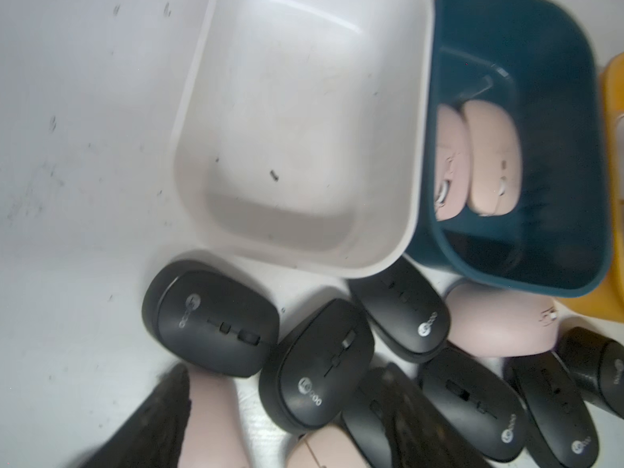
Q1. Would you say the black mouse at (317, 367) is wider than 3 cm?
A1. yes

